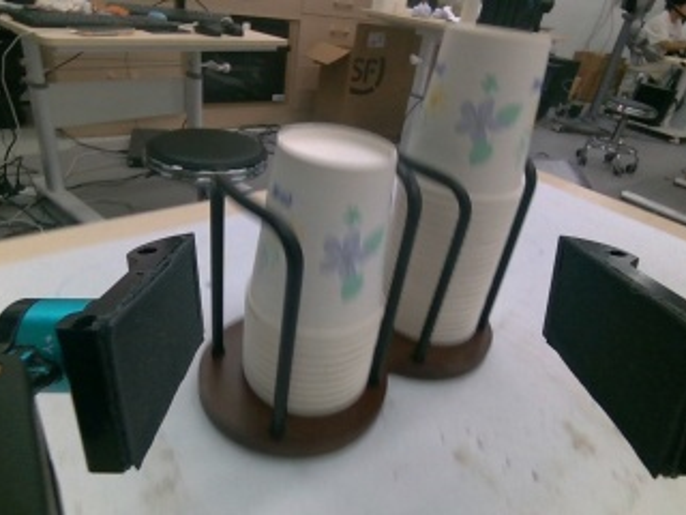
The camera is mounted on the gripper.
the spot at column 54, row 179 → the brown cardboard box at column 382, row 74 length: 178.1 centimeters
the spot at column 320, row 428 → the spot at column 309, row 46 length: 282.3 centimeters
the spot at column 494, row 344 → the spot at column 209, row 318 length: 19.9 centimeters
